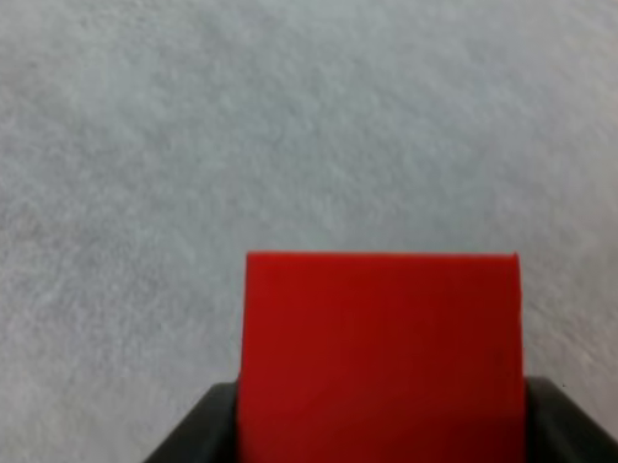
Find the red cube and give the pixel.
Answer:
(382, 376)

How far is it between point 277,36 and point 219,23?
0.034m

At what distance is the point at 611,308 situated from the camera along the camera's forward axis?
0.355m

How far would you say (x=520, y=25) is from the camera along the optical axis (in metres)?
0.426

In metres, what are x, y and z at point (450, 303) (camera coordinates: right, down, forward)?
(0.020, 0.010, 0.103)

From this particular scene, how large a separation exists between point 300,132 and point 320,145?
0.045 ft

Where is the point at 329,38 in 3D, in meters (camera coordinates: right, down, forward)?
(0.012, -0.110, 0.425)

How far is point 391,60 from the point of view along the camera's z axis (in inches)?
16.46

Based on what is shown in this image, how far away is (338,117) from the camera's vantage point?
0.404 meters

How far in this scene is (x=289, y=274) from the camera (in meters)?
0.104

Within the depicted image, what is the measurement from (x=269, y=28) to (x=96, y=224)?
14.8cm

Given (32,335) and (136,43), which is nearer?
(32,335)

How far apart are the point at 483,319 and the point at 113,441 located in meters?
0.273

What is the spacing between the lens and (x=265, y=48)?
0.424m

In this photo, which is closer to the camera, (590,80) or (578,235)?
(578,235)

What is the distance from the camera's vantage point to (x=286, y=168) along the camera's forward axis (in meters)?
0.391

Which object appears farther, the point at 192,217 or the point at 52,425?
the point at 192,217

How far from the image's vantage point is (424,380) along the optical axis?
0.100 metres
